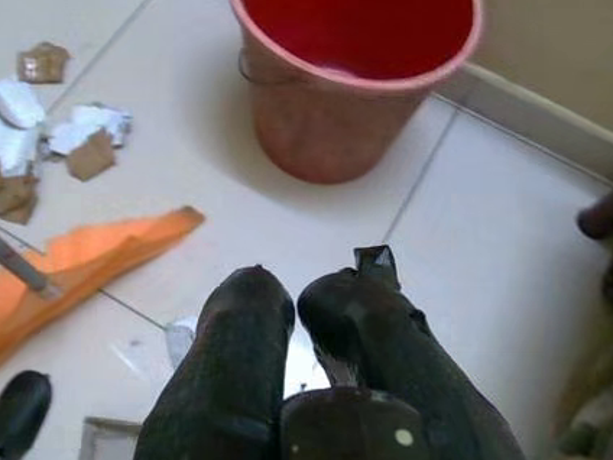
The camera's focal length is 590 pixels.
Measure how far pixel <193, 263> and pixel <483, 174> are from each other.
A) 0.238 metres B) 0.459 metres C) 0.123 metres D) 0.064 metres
B
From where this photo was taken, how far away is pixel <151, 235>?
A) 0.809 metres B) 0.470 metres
A
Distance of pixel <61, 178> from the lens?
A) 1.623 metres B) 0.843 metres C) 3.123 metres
B
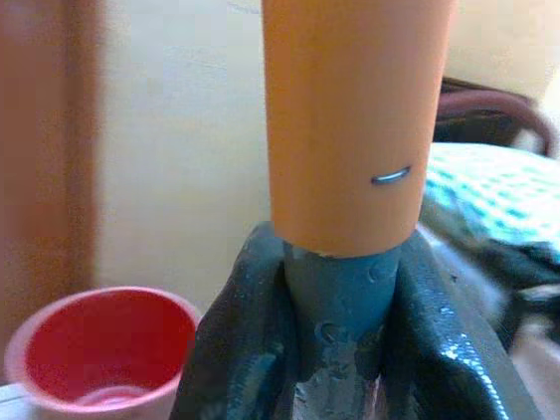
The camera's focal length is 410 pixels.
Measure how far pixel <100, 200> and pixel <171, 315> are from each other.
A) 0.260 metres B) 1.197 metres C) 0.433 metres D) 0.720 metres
A
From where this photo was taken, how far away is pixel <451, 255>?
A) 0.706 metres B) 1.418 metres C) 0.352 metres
A
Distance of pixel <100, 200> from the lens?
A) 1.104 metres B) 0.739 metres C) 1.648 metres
B
